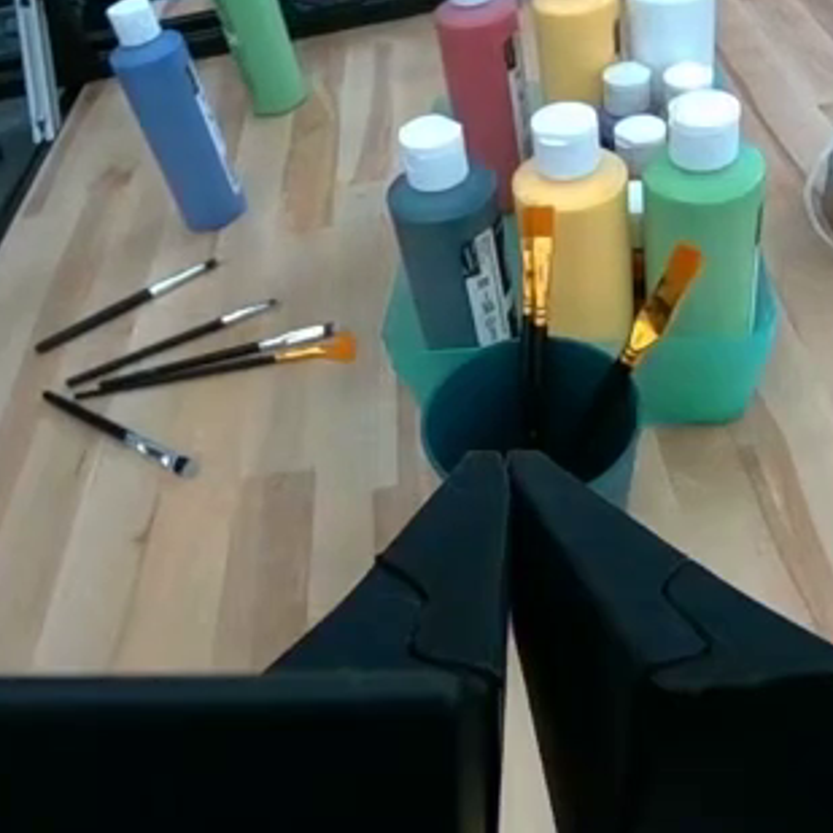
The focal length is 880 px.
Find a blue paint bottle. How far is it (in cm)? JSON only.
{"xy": [152, 57], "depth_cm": 55.6}
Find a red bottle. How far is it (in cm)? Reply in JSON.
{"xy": [481, 12], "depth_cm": 50.0}
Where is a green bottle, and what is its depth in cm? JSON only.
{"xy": [707, 173], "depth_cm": 34.9}
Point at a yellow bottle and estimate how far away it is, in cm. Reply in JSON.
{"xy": [578, 4], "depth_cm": 48.8}
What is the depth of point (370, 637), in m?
0.061
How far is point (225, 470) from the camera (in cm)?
47.6
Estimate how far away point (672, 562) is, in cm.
7.4
